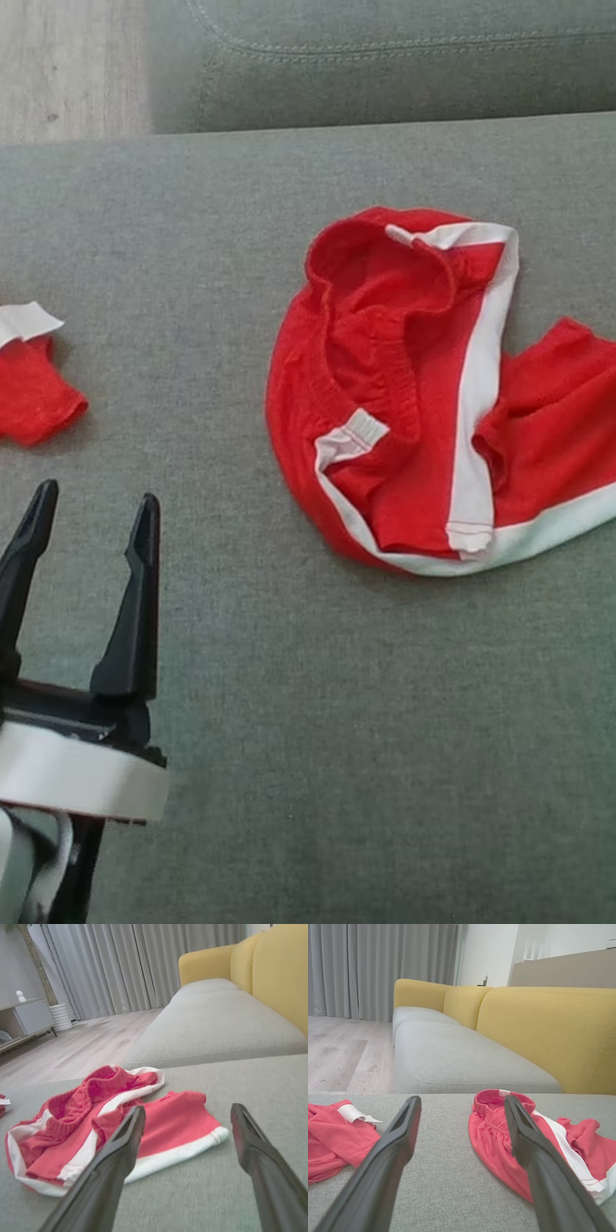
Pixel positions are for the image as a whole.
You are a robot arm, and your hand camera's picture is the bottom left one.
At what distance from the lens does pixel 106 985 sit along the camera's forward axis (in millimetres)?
3736

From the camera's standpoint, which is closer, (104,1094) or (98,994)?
(104,1094)

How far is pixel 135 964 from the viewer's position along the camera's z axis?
11.484ft

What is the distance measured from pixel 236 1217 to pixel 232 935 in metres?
3.770

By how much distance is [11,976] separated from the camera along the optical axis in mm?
2968

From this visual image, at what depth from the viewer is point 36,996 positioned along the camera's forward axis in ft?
10.803

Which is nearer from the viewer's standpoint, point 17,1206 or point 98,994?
point 17,1206

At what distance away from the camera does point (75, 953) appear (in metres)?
3.619

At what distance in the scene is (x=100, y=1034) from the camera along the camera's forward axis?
2.694 meters

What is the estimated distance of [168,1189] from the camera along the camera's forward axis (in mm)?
177

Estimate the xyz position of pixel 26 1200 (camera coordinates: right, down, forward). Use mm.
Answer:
(-123, 118, 211)

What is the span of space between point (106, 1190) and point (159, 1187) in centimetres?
13.0

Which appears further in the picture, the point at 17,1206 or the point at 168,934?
the point at 168,934

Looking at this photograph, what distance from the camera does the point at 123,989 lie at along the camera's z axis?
146.02 inches

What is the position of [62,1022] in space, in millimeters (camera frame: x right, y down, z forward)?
(-1299, -781, 3327)

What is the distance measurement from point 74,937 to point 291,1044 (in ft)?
12.925

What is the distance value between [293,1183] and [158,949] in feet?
12.548
